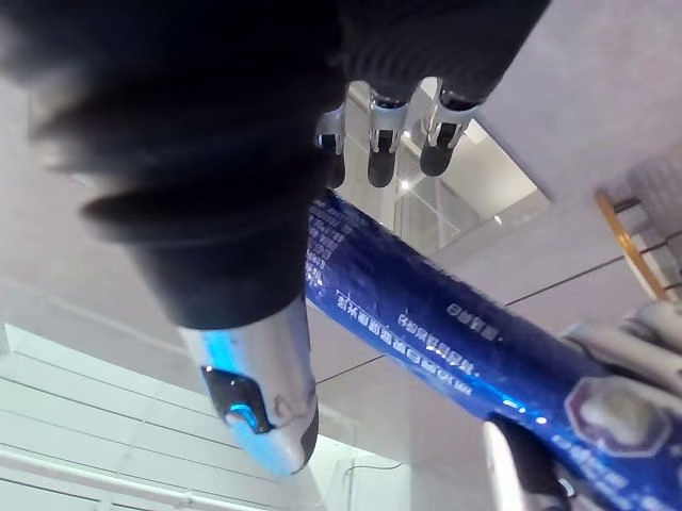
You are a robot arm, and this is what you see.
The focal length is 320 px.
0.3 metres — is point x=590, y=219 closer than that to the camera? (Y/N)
N.

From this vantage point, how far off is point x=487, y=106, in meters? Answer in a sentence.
I'd say 0.443 metres.

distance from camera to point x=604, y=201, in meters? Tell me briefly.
Approximately 0.524 metres.

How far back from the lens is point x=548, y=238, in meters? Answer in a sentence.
It's roughly 0.598 metres from the lens.

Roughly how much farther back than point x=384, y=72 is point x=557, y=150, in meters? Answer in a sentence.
Point x=557, y=150 is farther by 0.406 metres.

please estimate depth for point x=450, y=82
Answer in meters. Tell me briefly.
Roughly 0.080 metres.

